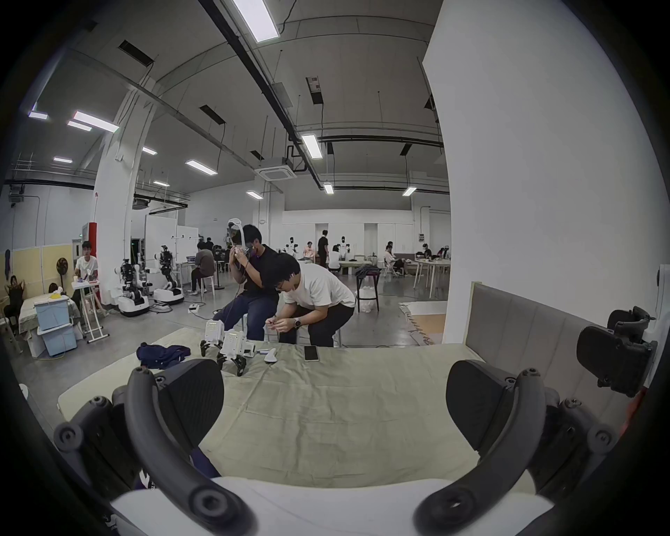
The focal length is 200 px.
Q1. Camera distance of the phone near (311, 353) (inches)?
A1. Around 39.5 inches.

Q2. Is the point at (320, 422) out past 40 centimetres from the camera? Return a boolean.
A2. True

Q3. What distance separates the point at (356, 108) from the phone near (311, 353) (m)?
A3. Around 6.431 metres.

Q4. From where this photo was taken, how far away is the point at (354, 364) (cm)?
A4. Around 89.4 centimetres.

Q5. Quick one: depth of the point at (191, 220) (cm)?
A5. Around 857.9 centimetres.

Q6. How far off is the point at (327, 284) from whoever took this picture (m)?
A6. Around 1.291 metres.

